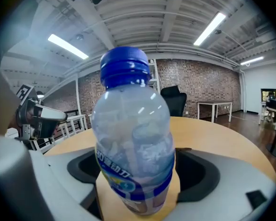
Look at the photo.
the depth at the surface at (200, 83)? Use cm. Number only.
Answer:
208.7
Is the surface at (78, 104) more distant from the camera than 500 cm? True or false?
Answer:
false
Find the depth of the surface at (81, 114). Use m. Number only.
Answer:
2.606
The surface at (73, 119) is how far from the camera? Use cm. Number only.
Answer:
145.7
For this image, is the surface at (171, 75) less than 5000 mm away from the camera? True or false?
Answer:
true
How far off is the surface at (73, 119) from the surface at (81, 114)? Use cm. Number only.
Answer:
138.2
